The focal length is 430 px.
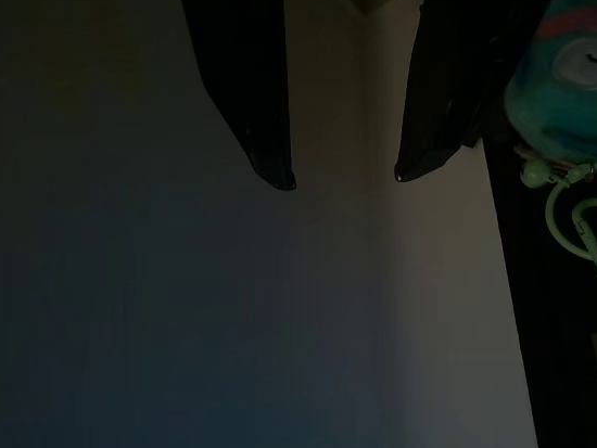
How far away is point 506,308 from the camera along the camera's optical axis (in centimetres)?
56.3

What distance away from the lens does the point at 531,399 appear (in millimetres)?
505

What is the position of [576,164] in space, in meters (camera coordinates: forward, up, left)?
(0.185, 0.026, -0.121)

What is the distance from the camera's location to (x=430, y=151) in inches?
3.49

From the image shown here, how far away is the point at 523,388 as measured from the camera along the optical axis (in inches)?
20.37

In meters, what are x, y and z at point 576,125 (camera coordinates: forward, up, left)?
(0.181, 0.042, -0.119)

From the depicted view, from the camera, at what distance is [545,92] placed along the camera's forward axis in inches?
7.31

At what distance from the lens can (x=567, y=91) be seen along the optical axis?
0.180 m

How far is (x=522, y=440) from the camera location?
497 mm

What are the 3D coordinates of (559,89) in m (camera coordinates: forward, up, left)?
(0.182, 0.057, -0.111)

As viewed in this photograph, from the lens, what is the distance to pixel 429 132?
87mm

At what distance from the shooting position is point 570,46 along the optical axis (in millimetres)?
183
